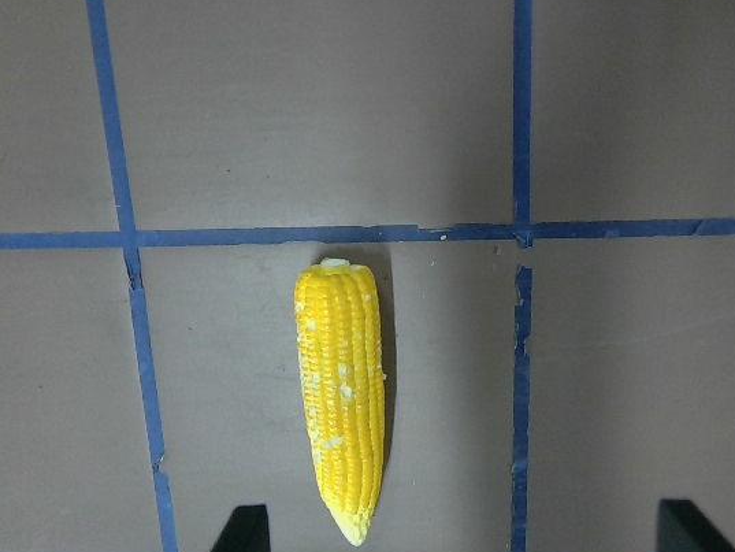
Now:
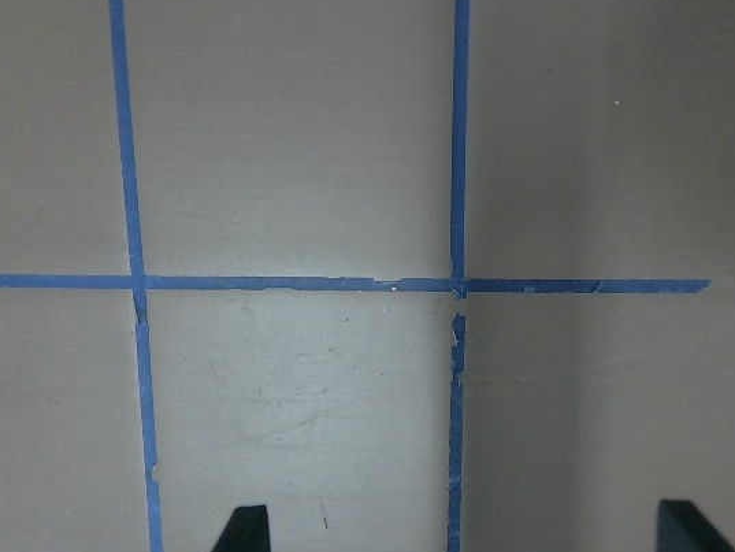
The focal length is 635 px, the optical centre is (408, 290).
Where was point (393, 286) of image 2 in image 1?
[442, 235]
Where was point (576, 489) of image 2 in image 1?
[665, 472]
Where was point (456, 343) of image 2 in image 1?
[521, 302]
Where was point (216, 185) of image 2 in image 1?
[218, 114]
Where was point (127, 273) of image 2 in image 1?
[115, 228]
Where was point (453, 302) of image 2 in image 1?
[517, 251]
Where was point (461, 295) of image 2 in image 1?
[527, 242]
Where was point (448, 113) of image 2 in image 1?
[509, 8]
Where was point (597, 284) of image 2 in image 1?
[697, 224]
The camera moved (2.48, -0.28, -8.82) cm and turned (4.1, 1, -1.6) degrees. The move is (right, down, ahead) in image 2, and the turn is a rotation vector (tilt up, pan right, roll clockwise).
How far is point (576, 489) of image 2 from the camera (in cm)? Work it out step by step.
Match in image 1: (665, 472)
Lens distortion: small
Without the rotation = (665, 472) rotated by (-4.1, -1, 1.6) degrees = (652, 528)
Parallax in x = 652 − 576 = 76 px
Pixels from centre = 652 − 408 = 244 px
Depth = (focal length × move right − pixels from centre × move ahead) / parallax = (635 × 2.48 − 244 × (-8.82)) / 76 = (1574.8 − (-2152.08)) / 76 = 3726.88 / 76 = 49.0 cm
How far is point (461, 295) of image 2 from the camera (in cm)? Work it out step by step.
Match in image 1: (527, 242)
Lens distortion: small
Without the rotation = (527, 242) rotated by (-4.1, -1, 1.6) degrees = (516, 291)
Parallax in x = 516 − 461 = 55 px
Pixels from centre = 516 − 408 = 108 px
Depth = (focal length × move right − pixels from centre × move ahead) / parallax = (635 × 2.48 − 108 × (-8.82)) / 55 = (1574.8 − (-952.56)) / 55 = 2527.36 / 55 = 46.0 cm
